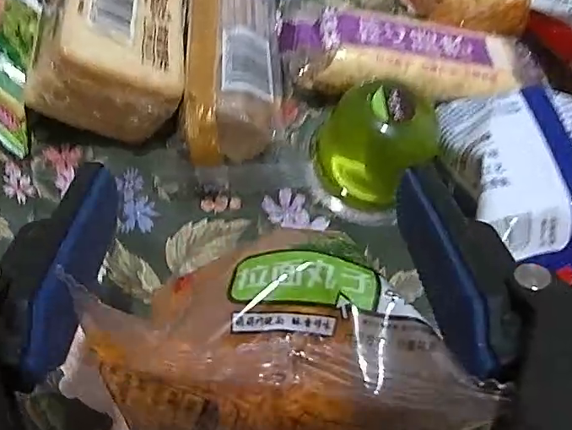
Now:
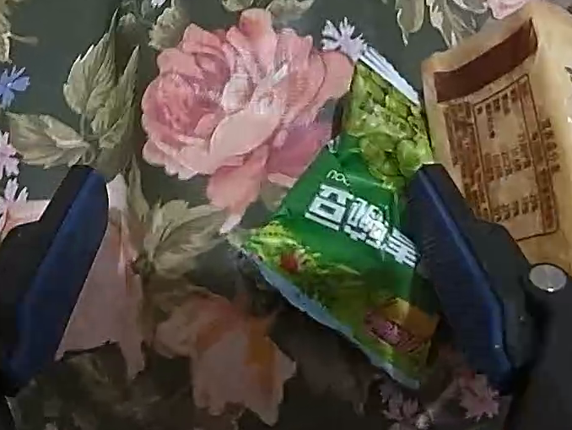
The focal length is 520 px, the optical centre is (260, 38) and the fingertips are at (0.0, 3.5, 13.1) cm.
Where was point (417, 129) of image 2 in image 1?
[33, 21]
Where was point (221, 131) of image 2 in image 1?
out of view
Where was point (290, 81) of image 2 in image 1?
out of view
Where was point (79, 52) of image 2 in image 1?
out of view
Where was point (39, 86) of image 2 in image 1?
out of view
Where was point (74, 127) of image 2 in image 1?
out of view
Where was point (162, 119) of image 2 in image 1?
out of view
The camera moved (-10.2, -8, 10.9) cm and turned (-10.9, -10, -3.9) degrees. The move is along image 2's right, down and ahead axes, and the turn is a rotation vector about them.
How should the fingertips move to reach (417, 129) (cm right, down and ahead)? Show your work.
In image 1: (33, 21)
Lens distortion: too large to triangulate
Estimated depth: about 12.5 cm
Right of the camera: about 3.9 cm
Down from the camera: about 2.3 cm
Offset = (right, down, depth) - fingertips = (3.9, 2.3, 12.5) - (0.0, 3.5, 13.1) = (3.9, -1.2, -0.6) cm
Would closing now pinch that exact spot? maybe
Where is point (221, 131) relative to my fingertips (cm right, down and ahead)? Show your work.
In image 1: out of view, so can't triangulate
Estimated depth: about 14.0 cm
Right of the camera = (x - centre x) * depth / focal length = (221 - 260) * 14.0 / 520 = -1.1 cm
Down from the camera = (y - centre y) * depth / focal length = (131 - 38) * 14.0 / 520 = 2.5 cm
Offset = (right, down, depth) - fingertips = (-1.1, 2.5, 14.0) - (0.0, 3.5, 13.1) = (-1.1, -1.0, 0.9) cm
Would closing now pinch that exact spot? maybe
